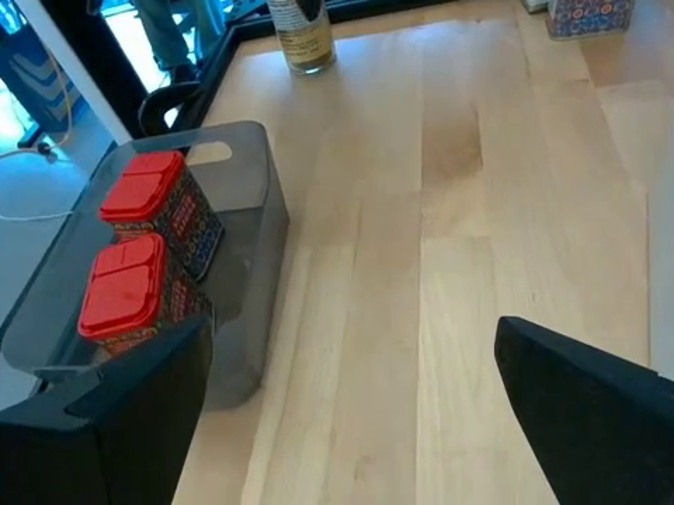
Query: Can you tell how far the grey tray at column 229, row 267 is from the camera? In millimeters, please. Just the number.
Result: 359
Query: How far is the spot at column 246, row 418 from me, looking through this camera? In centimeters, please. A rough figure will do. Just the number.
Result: 28
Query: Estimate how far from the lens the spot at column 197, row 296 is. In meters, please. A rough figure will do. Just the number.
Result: 0.31
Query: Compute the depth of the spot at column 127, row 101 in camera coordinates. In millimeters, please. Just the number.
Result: 1250
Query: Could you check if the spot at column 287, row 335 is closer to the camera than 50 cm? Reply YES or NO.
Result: YES
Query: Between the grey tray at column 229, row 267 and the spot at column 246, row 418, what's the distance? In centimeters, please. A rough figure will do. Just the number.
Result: 13
